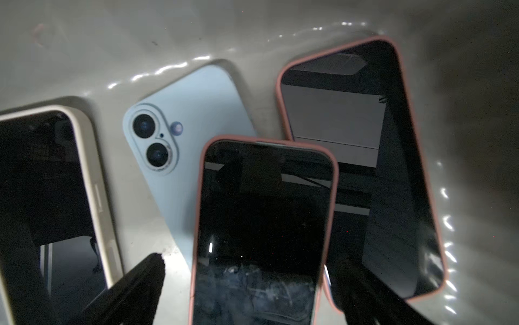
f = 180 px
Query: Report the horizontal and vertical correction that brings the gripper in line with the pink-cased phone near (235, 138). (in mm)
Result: 10 millimeters to the left, 54 millimeters up.
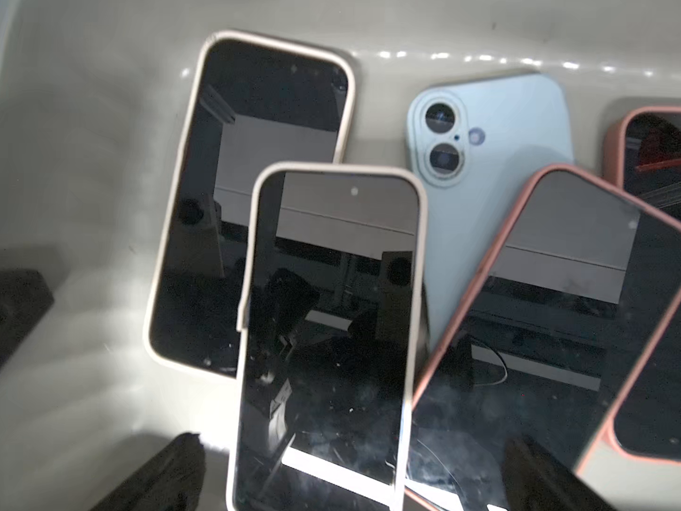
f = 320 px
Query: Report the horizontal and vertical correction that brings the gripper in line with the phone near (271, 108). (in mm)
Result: 42 millimeters to the left, 84 millimeters up.
